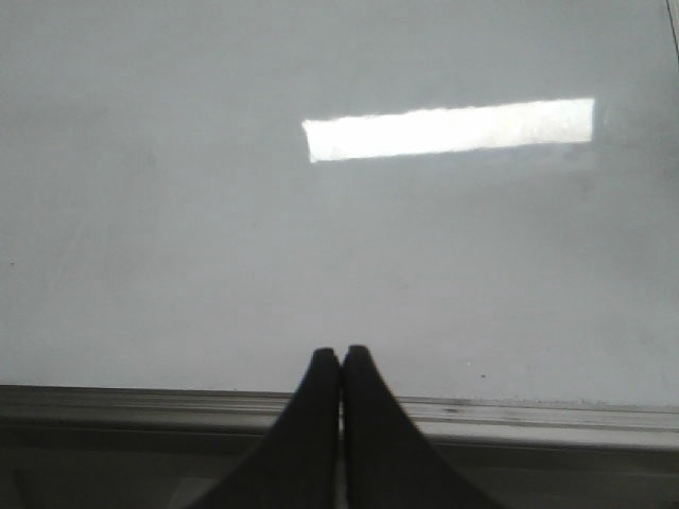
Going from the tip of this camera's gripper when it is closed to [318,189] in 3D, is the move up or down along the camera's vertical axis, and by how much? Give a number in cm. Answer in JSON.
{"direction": "up", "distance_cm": 6.3}

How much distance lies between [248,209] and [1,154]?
17.3 centimetres

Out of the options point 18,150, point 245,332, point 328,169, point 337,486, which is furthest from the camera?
point 18,150

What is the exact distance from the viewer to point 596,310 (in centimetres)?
25.8

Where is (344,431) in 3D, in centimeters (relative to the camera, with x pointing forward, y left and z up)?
(9.3, 0.0, -3.4)

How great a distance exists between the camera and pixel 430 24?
1.039 feet

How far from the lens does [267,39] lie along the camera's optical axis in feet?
1.087

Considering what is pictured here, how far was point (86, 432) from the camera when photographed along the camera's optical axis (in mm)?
277

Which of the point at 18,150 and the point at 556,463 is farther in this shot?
the point at 18,150

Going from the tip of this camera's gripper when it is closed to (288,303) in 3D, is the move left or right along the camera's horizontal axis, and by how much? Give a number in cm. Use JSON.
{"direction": "left", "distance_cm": 3.1}

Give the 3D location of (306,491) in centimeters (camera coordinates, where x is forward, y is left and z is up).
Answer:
(6.4, 0.5, -3.0)

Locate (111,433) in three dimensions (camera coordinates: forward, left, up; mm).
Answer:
(275, 122, -100)

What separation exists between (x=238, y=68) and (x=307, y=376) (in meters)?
0.275

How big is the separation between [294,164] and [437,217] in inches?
3.51

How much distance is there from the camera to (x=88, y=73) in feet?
1.131

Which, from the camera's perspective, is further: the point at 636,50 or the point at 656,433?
the point at 636,50

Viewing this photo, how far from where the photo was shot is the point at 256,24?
0.335m

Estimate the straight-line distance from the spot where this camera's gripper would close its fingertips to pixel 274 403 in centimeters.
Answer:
16.1

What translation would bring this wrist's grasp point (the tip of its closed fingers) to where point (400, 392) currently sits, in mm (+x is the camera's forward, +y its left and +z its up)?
(143, -28, -43)

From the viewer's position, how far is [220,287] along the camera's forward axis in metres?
0.290

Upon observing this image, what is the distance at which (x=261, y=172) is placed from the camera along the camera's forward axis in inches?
12.08

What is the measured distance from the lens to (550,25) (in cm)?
30.5

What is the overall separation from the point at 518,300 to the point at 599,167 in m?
0.085

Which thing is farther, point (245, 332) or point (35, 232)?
point (35, 232)

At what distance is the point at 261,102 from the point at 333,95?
0.147ft

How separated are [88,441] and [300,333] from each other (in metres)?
0.133

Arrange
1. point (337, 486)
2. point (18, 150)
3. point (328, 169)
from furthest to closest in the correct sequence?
point (18, 150), point (328, 169), point (337, 486)
